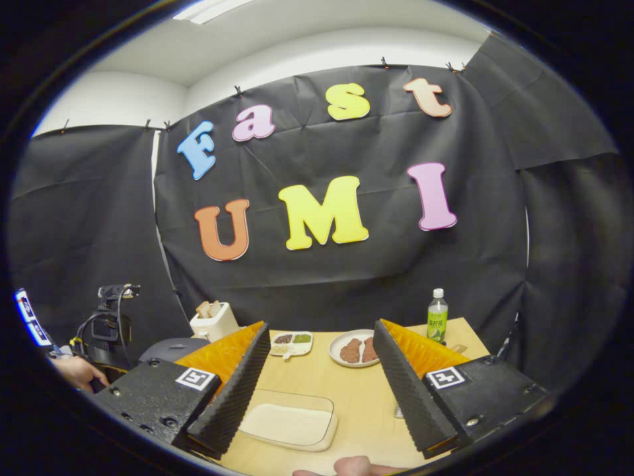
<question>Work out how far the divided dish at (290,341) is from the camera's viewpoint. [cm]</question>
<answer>It's roughly 70.6 cm from the lens.</answer>
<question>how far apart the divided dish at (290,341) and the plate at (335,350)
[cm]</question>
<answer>Just about 18.8 cm.</answer>
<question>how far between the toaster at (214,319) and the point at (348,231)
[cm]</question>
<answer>Estimated: 66.7 cm.</answer>
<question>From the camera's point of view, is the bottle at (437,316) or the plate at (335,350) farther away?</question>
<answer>The plate is deeper.</answer>
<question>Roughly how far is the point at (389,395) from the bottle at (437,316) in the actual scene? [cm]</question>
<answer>roughly 29.2 cm</answer>
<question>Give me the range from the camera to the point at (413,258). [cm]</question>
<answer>Roughly 81.8 cm from the viewpoint.</answer>
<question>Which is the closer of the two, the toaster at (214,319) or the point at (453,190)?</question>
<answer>The toaster at (214,319) sits closer.</answer>
